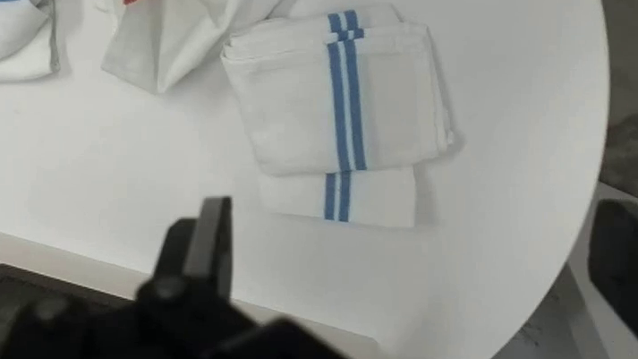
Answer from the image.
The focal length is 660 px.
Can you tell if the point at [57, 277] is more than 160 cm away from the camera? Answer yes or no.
no
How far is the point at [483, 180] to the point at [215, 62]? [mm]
~289 mm
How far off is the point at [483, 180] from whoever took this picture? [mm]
~663 mm
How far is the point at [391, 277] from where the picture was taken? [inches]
~28.8 in
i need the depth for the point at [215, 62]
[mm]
~615 mm
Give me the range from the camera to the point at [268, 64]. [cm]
~57.2 cm
